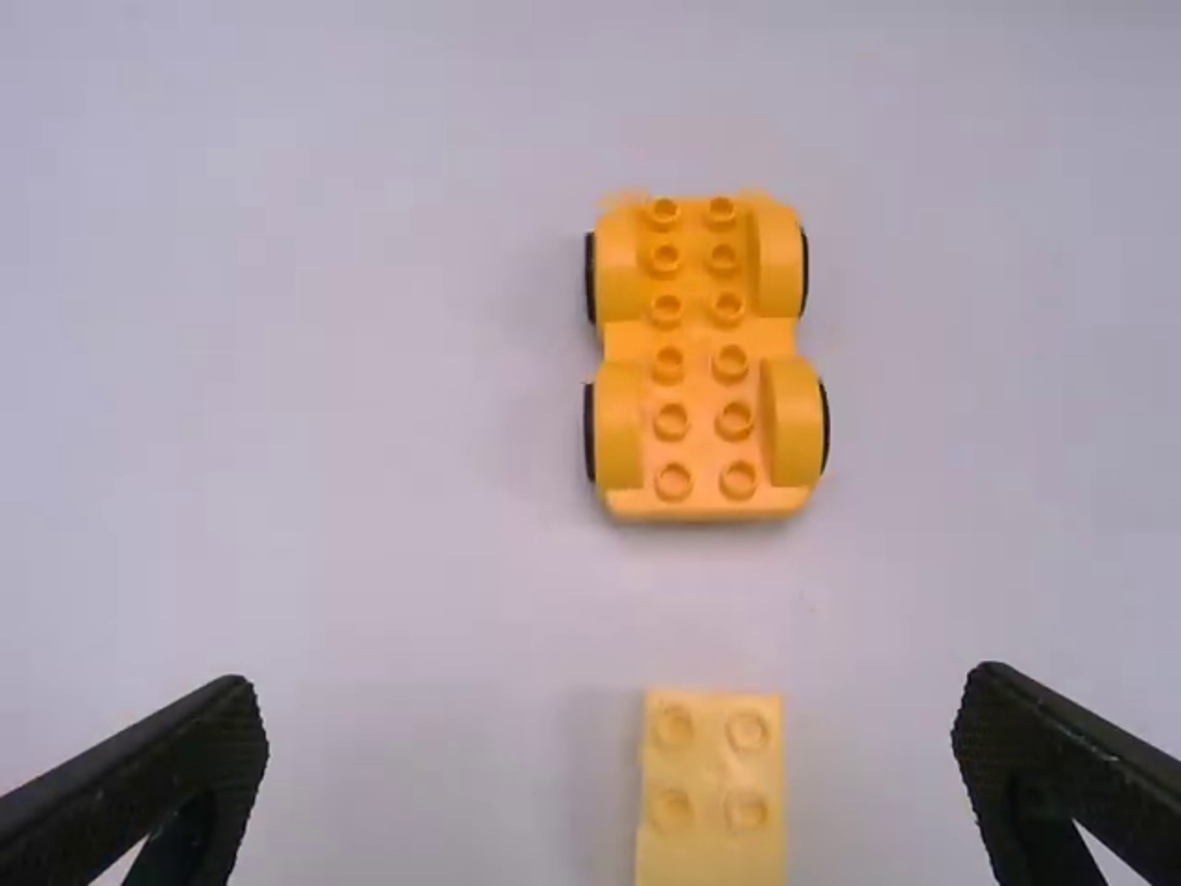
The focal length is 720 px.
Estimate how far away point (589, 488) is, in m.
0.201
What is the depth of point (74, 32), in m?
0.274
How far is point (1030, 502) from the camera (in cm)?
19.4
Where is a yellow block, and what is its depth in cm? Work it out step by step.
Position in the image: (711, 752)
Edge pixels: (643, 788), (783, 788)
Size in pixels = 783 − 643 = 140 px
True size ≈ 3.1 cm
Depth = focal length × true size / size in pixels = 720 × 3.1 / 140 = 15.9 cm
